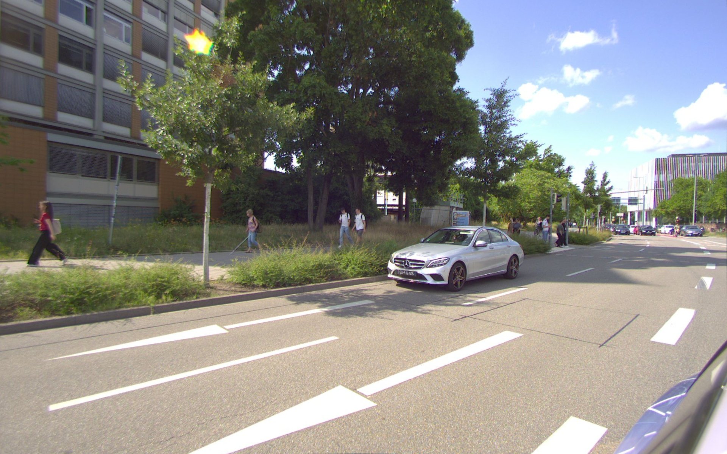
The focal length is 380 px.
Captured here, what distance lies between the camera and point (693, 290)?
336 inches

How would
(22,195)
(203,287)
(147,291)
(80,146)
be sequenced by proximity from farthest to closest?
1. (80,146)
2. (22,195)
3. (203,287)
4. (147,291)

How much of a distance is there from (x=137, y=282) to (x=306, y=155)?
11098 millimetres

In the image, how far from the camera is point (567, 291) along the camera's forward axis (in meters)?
8.36

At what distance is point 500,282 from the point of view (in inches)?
380

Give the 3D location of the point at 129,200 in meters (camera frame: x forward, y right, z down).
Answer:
(21.69, -13.22, -1.23)

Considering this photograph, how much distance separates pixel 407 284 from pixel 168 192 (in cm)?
1979

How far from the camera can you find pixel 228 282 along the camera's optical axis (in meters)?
8.43

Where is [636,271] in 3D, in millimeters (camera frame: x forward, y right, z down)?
(11860, 8769, 1490)

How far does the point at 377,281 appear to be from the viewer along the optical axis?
9609 mm

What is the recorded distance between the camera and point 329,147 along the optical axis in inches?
657

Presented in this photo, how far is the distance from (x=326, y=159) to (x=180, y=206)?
1161 cm

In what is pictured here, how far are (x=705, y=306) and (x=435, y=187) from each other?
17808mm

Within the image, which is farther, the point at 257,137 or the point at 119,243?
the point at 119,243

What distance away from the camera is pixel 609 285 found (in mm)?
9107

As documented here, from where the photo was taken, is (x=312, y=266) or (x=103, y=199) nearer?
(x=312, y=266)

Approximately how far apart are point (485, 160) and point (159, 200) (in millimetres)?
19085

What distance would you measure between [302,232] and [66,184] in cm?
1197

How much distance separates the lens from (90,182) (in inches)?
783

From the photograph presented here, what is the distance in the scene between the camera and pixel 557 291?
829cm

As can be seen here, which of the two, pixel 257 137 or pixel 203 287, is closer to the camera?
pixel 203 287

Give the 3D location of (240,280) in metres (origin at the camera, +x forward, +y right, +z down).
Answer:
(8.15, -2.56, 1.20)

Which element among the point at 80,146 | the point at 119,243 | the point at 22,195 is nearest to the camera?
the point at 119,243
